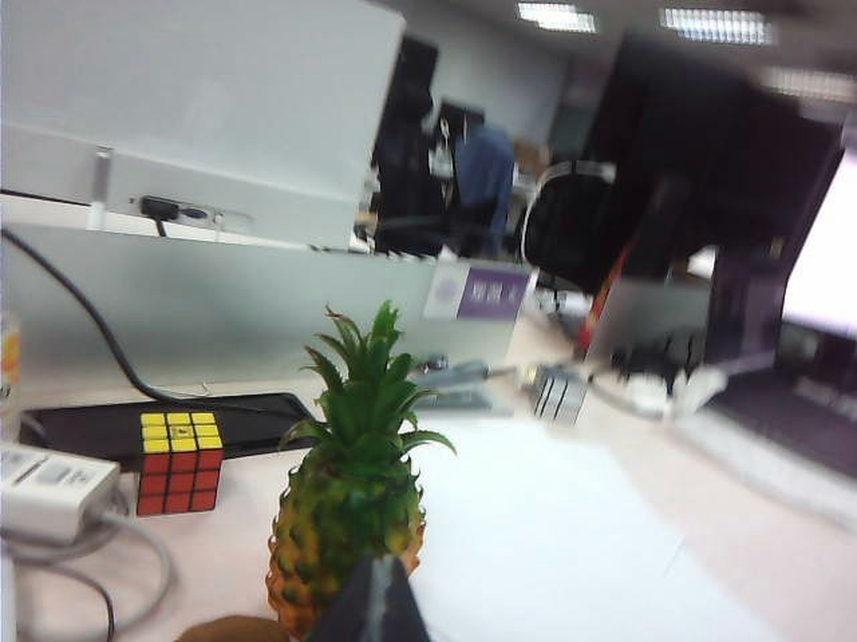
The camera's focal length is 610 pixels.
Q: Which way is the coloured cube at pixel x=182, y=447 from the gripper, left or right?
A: Left
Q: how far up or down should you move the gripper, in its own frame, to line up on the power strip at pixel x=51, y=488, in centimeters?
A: Down by 21.9 cm
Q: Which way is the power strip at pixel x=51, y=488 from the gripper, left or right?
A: Left
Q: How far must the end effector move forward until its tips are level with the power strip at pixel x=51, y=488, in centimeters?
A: 23.9 cm
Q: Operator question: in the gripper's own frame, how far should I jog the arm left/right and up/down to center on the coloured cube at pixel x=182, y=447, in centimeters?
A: Left by 19.2 cm and down by 23.3 cm
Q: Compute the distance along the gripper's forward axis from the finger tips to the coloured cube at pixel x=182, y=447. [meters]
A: 0.298 m
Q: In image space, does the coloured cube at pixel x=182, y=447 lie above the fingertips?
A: Yes
